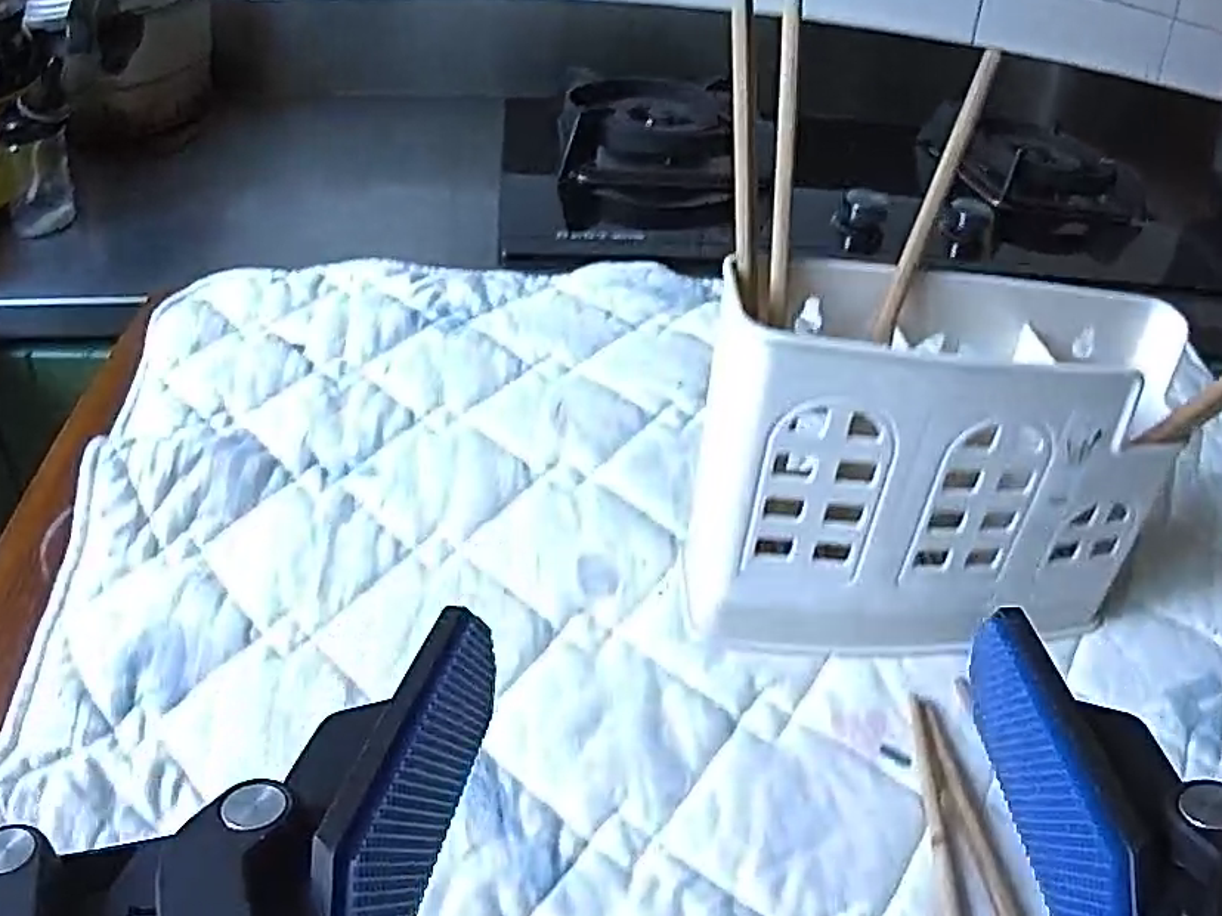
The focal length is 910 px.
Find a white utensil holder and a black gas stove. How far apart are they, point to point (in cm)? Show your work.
White utensil holder: at (882, 498), depth ~ 32.2 cm
Black gas stove: at (619, 166), depth ~ 81.6 cm
Difference across the image ~ 29.1 cm
Depth difference = 81.6 - 32.2 = 49.4 cm
Distance = sqrt(difference across the image**2 + depth difference**2) = sqrt(29.1**2 + 49.4**2) = 57.3 cm
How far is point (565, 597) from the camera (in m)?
0.369
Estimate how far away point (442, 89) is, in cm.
100.7
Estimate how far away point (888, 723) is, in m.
0.336
